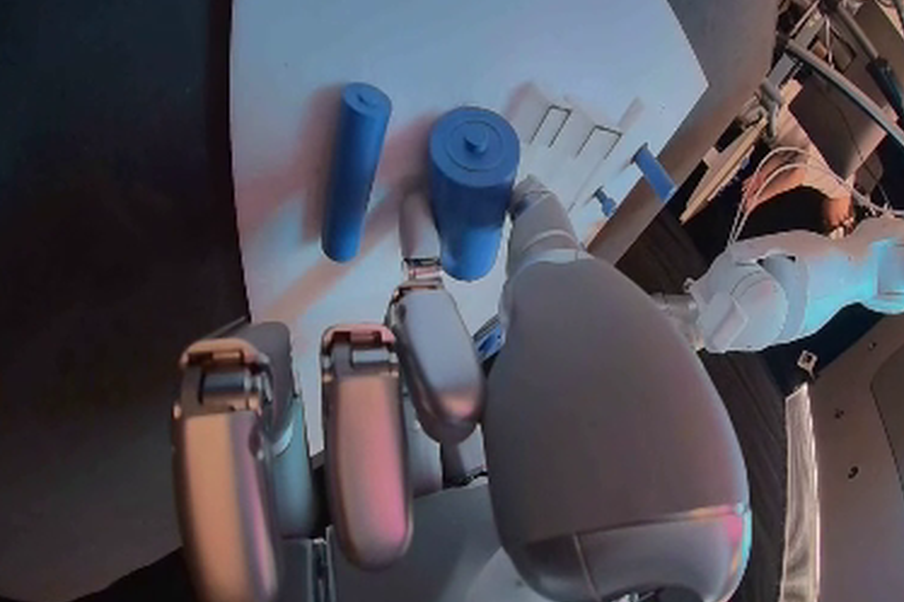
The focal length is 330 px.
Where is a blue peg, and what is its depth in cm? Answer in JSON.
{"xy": [470, 187], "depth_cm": 10.5}
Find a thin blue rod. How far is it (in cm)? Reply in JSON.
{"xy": [356, 165], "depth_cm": 8.5}
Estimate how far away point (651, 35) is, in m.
0.15
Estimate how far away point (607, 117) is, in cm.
19.2
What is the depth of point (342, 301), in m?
0.15
